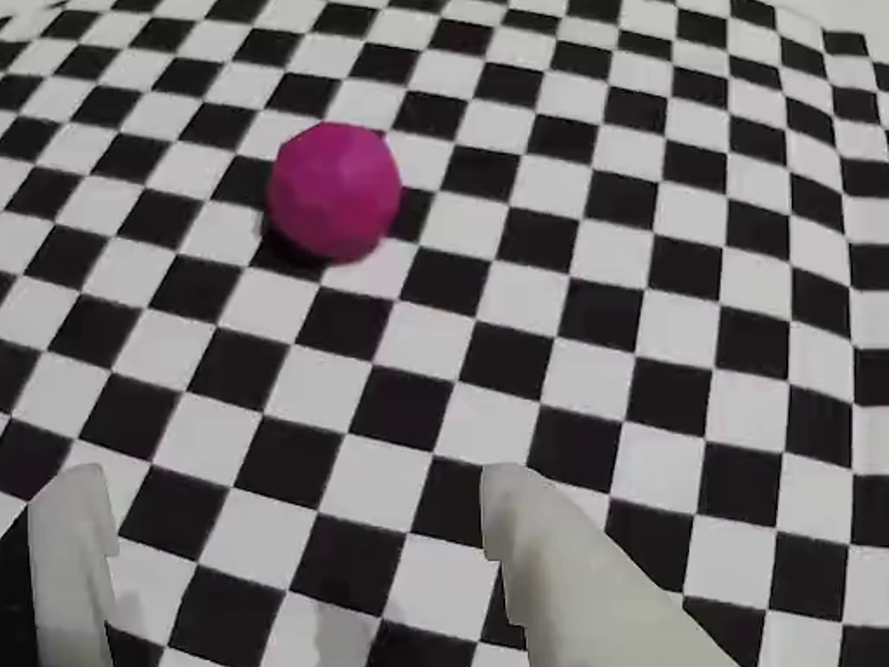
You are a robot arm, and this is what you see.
Input: Any idea how wide the ball is in inches? Just the number.
Output: 1.3
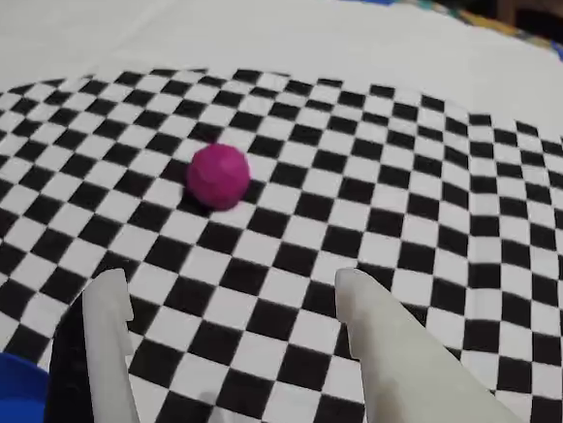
Input: Any idea how wide the pink ball is in inches? Just the number.
Output: 1.3
